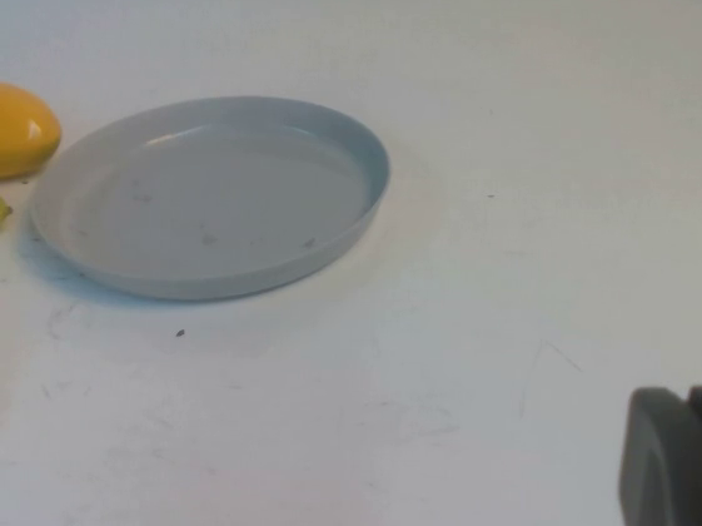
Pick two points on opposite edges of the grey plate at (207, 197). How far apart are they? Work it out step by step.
Physical size ≈ 18.9 cm
Edge pixels: (32, 219), (388, 180)
Size in the image = √((388 − 32)² + (219 − 180)²) = 358 px
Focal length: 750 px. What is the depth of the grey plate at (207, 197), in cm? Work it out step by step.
Depth = focal length × physical size / size in the image = 750 × 18.9 / 358 = 39.6 cm
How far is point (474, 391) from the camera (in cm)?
31.6
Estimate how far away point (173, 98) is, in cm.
53.1
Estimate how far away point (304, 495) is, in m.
0.28
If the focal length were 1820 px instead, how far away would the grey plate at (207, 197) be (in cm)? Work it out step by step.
Depth = focal length × physical size / size in the image = 1820 × 18.9 / 358 = 96.1 cm
